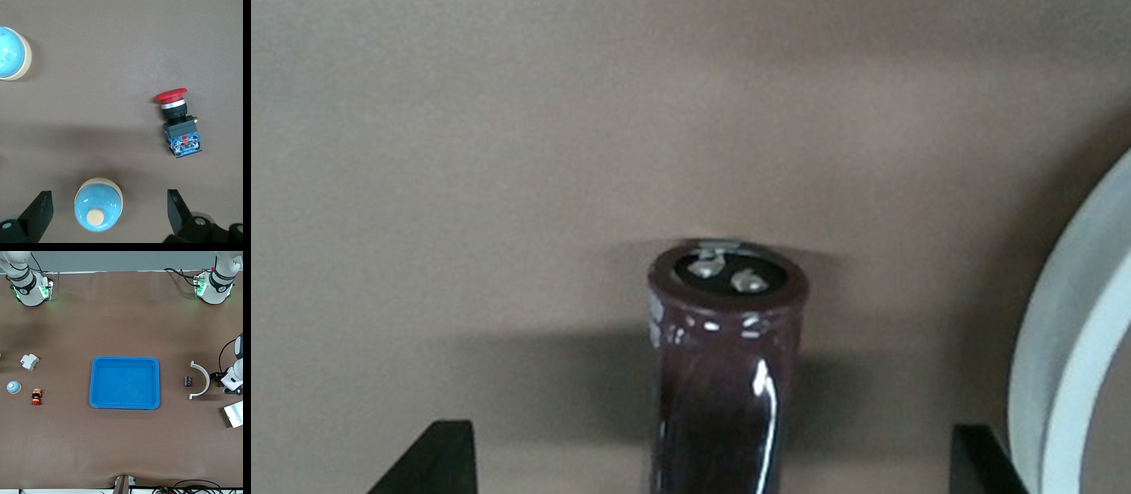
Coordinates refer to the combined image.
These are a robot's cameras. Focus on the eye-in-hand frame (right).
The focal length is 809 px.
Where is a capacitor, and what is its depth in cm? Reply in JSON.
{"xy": [721, 414], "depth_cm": 14.5}
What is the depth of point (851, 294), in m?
0.166
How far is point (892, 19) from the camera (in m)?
0.149
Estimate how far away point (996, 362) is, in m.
0.169
